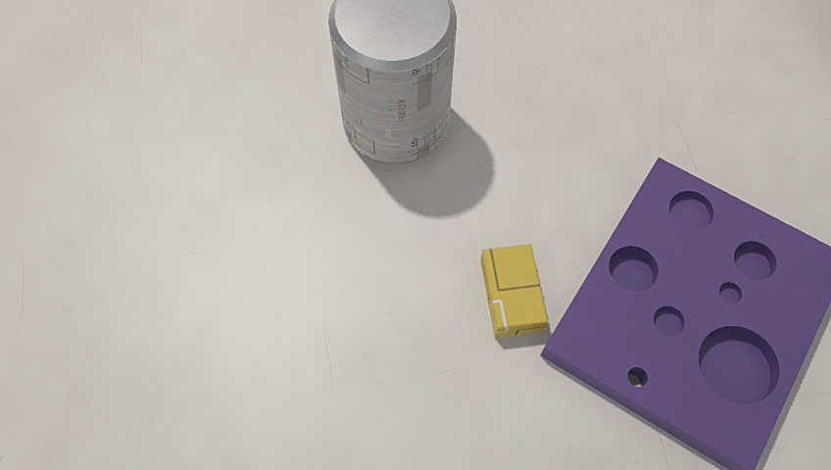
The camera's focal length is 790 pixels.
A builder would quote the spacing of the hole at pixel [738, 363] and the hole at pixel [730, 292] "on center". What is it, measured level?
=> ~4.5 cm
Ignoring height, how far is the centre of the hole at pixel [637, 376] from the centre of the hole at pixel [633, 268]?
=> ~6.9 cm
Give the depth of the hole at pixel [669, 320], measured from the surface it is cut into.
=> ~0.6 cm
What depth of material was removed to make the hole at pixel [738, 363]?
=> ~1.3 cm
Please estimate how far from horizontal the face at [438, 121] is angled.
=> ~90°
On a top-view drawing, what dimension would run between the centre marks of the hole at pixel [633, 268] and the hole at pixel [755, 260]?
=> ~7.6 cm
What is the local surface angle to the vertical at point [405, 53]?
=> ~90°
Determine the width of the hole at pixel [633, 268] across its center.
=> ~3.0 cm
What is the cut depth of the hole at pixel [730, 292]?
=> ~0.5 cm
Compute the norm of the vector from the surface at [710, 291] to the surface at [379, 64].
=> ~24.2 cm
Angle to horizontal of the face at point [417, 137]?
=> ~90°
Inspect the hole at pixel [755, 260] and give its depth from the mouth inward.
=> ~1.0 cm
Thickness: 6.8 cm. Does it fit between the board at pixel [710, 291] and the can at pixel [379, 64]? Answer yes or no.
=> yes
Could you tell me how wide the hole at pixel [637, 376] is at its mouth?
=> ~1.2 cm
